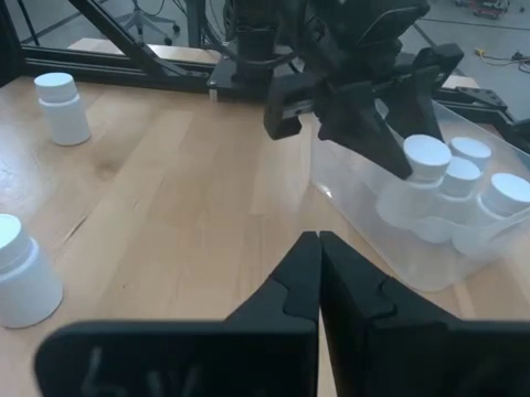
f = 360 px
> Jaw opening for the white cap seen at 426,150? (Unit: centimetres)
about 3.5 centimetres
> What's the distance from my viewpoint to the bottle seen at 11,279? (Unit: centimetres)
about 21.3 centimetres
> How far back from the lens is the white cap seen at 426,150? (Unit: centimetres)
about 27.3 centimetres
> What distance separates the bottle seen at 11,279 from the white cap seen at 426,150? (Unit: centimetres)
about 29.1 centimetres
